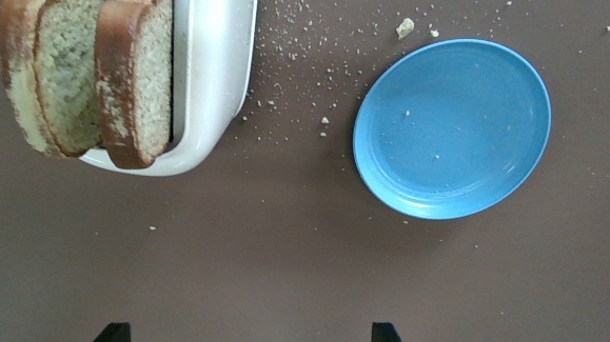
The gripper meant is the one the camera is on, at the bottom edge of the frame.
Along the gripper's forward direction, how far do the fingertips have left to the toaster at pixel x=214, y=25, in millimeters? 113
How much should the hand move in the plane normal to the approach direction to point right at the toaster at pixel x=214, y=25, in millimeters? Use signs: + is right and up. [-31, 151]
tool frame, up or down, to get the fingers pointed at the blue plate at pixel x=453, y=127 up
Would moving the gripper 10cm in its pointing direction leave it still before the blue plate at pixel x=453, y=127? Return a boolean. True
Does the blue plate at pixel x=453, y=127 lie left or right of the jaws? right
